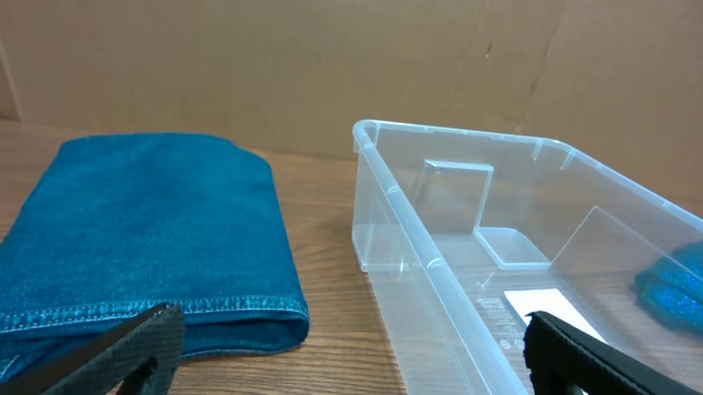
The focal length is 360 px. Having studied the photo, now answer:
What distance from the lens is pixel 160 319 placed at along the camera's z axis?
0.278 feet

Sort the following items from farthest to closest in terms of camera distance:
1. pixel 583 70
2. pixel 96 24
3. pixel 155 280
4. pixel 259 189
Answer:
pixel 583 70 > pixel 96 24 > pixel 259 189 > pixel 155 280

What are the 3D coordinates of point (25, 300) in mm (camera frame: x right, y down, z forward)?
(-207, 64, 223)

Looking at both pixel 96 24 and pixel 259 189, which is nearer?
pixel 259 189

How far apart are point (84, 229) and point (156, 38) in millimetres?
350

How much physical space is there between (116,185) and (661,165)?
93.4cm

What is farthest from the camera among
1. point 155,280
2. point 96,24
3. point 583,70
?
point 583,70

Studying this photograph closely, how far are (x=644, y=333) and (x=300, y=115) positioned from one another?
0.517 metres

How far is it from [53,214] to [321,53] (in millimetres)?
400

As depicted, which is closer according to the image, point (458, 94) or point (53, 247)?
point (53, 247)

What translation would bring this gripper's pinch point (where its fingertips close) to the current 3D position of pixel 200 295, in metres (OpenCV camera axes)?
(-0.108, 0.036, 0.159)

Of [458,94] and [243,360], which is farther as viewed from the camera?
[458,94]

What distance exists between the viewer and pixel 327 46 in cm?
54.3

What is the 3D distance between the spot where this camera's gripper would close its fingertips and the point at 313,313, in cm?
23.8

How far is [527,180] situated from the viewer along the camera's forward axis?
0.452 m

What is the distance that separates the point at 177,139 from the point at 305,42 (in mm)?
239

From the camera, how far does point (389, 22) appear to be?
21.07 inches

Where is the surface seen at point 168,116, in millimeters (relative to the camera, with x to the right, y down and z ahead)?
(-297, -131, 570)

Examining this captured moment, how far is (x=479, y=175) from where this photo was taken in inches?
16.95

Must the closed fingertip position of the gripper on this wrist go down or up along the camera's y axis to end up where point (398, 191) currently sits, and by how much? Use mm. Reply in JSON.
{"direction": "up", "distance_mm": 39}

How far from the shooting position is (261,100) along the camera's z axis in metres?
0.572

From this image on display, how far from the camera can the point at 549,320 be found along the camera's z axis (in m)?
0.085

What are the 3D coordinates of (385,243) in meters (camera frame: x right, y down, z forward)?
(0.027, 0.038, 0.303)

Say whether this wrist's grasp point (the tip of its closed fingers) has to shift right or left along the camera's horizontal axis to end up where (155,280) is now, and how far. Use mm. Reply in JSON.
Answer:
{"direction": "left", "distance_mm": 141}

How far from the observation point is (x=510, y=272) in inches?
16.31

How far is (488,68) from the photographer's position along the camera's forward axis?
1.924 feet

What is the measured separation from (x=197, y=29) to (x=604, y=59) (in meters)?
0.659
